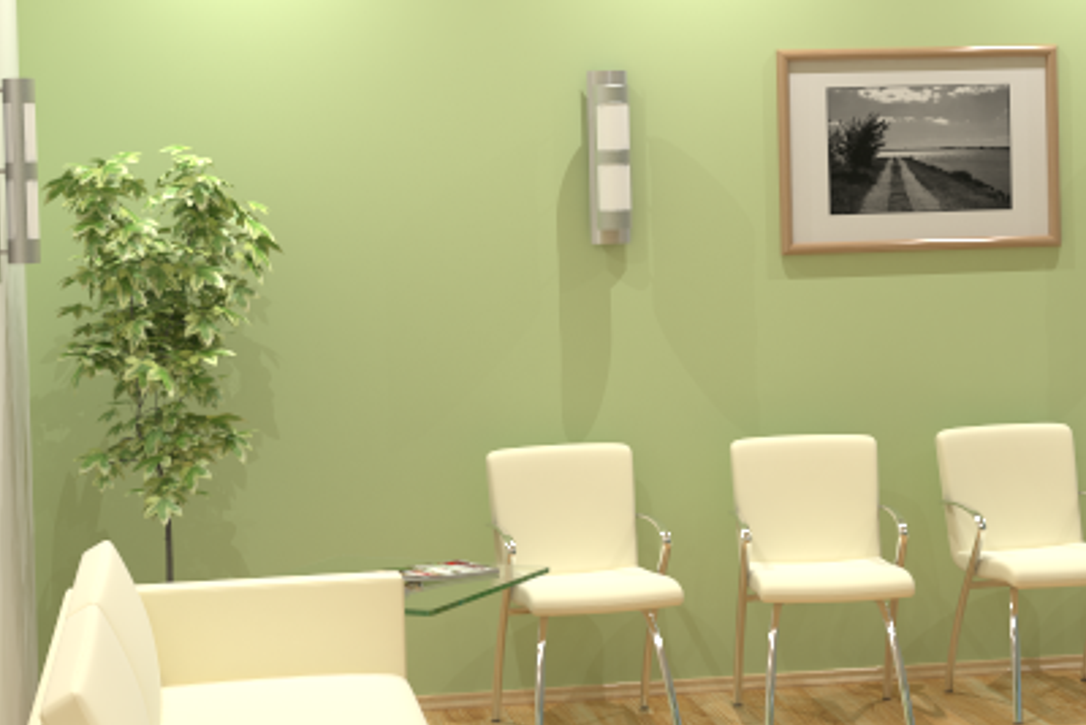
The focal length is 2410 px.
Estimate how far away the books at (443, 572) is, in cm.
707.7
